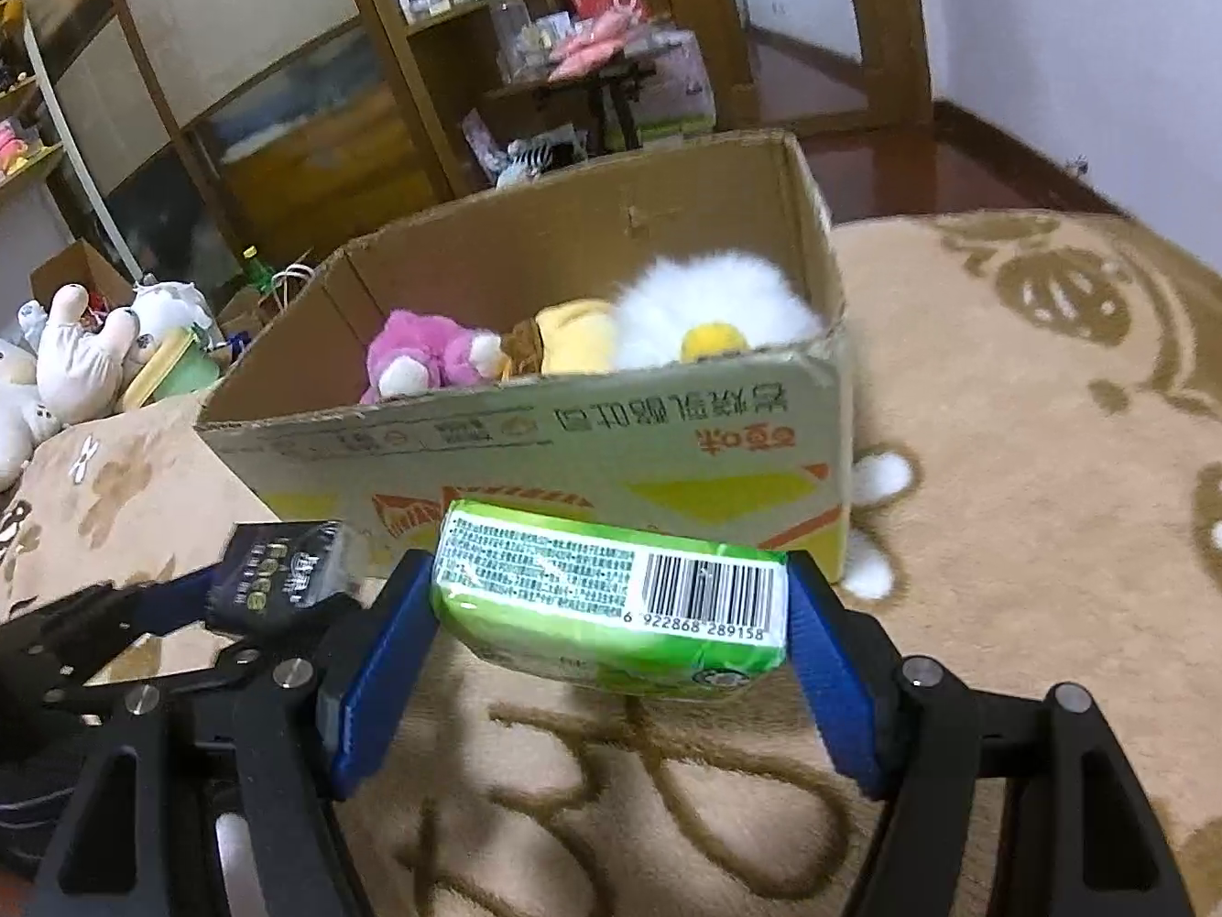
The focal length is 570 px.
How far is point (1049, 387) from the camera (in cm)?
20.3
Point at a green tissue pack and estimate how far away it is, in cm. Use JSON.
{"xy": [582, 603], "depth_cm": 10.7}
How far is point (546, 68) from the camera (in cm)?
103.2
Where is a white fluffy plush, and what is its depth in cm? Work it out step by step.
Pixel: (735, 289)
Endpoints: (615, 320), (793, 289)
Span in pixels = √((793 − 615)² + (320 − 289)²) = 181 px
True span ≈ 5.1 cm
Depth = focal length × true span ÷ span in pixels = 570 × 5.1 ÷ 181 = 16.1 cm
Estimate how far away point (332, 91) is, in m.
1.154
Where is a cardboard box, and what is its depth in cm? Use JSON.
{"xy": [729, 450], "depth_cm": 14.0}
